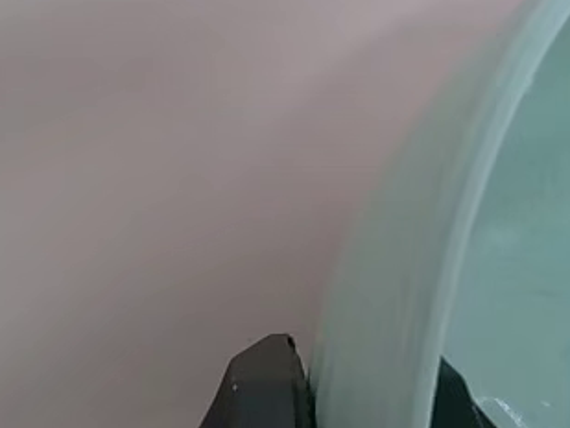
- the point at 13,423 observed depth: 0.103 metres
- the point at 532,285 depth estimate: 0.122 metres
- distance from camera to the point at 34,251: 0.114 metres
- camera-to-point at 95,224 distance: 0.119 metres
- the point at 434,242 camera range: 0.061 metres
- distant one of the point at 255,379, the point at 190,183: the point at 190,183
